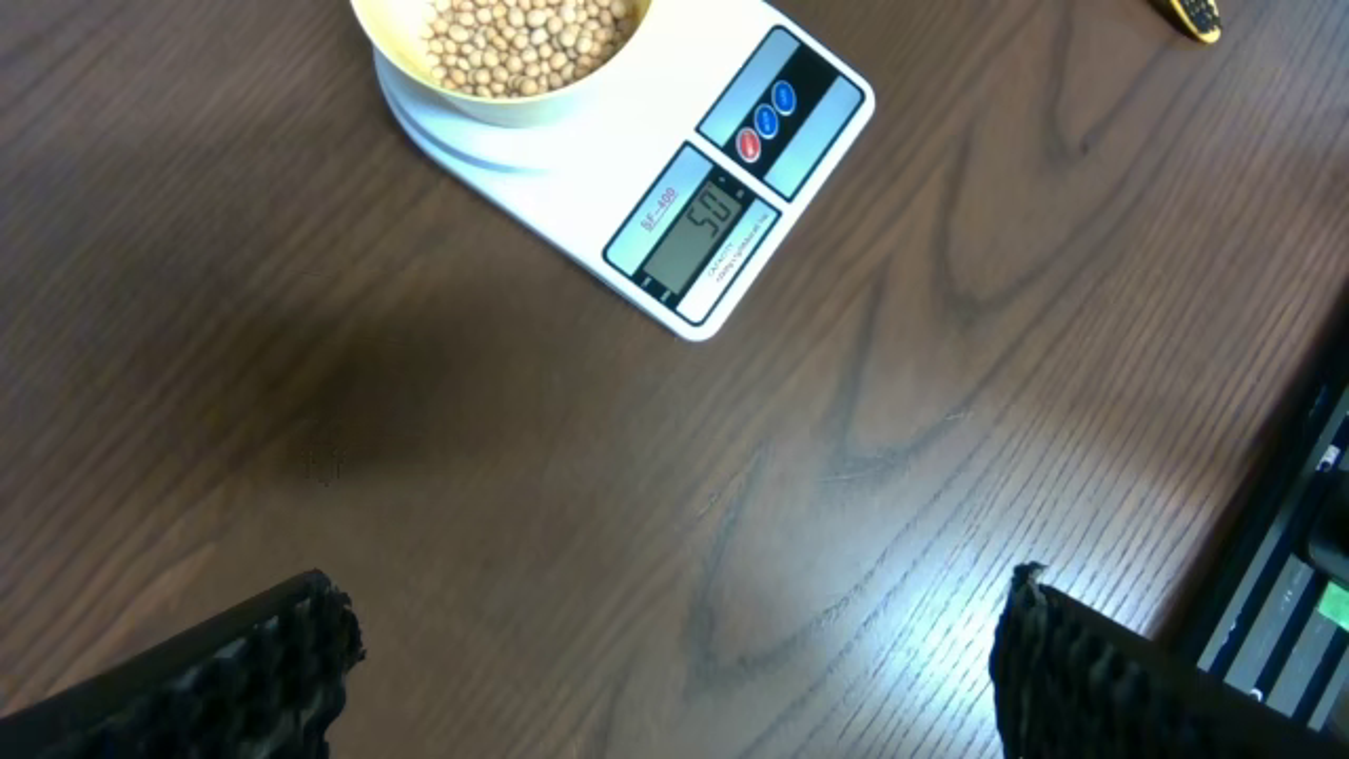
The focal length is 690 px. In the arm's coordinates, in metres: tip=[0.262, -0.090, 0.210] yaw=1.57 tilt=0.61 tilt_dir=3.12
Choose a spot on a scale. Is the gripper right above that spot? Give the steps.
Scale: pixel (662, 182)
Where the gripper would land: (668, 527)
Offset right in the image ≈ -0.005 m
Offset up in the image ≈ 0.154 m
Image right, in the arm's axes = (cos(yaw), sin(yaw)) = (cos(1.57), sin(1.57)) = (0.001, 1.000)
Image up, in the arm's axes = (-sin(yaw), cos(yaw)) = (-1.000, 0.001)
Move = offset right × image right + offset up × image up = -0.005 × (0.001, 1.000) + 0.154 × (-1.000, 0.001) = (-0.154, -0.005) m
Goal = tip + move = (0.262, -0.090) + (-0.154, -0.005) = (0.108, -0.095) m
Distance to move = √((-0.154)² + (-0.005)²) = 0.154 m
Lined up (within 0.02 m)? 0.154 ≥ 0.02, so no
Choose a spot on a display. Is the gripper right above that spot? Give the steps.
Display: pixel (713, 209)
Where the gripper would land: (668, 527)
Offset right in the image ≈ 0.018 m
Offset up in the image ≈ 0.143 m
Image right, in the arm's axes = (cos(yaw), sin(yaw)) = (cos(1.57), sin(1.57)) = (0.001, 1.000)
Image up, in the arm's axes = (-sin(yaw), cos(yaw)) = (-1.000, 0.001)
Move = offset right × image right + offset up × image up = 0.018 × (0.001, 1.000) + 0.143 × (-1.000, 0.001) = (-0.143, 0.018) m
Goal = tip + move = (0.262, -0.090) + (-0.143, 0.018) = (0.119, -0.072) m
Distance to move = √((-0.143)² + 0.018²) = 0.144 m
Lined up (within 0.02 m)? 0.144 ≥ 0.02, so no
